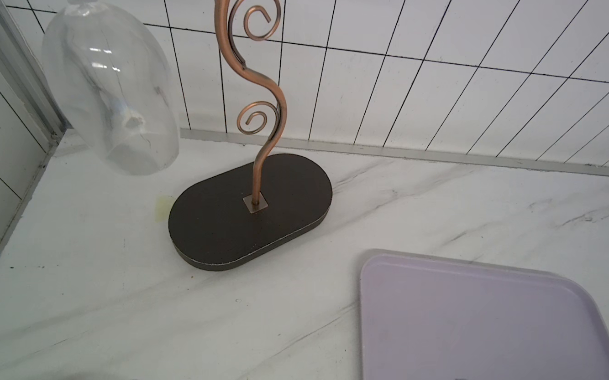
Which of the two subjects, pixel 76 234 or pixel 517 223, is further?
pixel 517 223

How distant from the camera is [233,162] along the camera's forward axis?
439mm

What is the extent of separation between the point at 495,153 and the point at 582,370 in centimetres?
31.2

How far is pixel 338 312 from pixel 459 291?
15.6cm

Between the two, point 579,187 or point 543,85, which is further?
point 579,187

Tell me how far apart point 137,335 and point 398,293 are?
0.940ft

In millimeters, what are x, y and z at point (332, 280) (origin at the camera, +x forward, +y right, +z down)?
(358, 33, 102)

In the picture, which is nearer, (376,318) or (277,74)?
(376,318)

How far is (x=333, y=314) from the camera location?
1.099ft

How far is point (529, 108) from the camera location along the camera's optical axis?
473mm

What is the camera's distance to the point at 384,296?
13.94 inches

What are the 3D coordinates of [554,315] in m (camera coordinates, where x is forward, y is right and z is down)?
(0.383, 0.308, 0.146)

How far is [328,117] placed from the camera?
46.5cm

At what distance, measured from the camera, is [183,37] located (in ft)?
1.263

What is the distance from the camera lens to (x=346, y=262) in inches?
14.77

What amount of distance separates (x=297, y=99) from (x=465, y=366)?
0.366 meters

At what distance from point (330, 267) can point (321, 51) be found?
0.247 metres

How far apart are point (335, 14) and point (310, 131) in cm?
15.6

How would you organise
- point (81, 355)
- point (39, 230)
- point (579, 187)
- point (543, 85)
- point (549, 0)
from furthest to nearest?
1. point (579, 187)
2. point (543, 85)
3. point (549, 0)
4. point (39, 230)
5. point (81, 355)

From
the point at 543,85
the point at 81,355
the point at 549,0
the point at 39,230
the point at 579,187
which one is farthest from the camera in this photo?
the point at 579,187

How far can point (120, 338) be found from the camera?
283 mm

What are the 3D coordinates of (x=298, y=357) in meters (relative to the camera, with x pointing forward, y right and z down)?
(0.303, -0.006, 0.162)

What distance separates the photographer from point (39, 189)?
35.9 centimetres
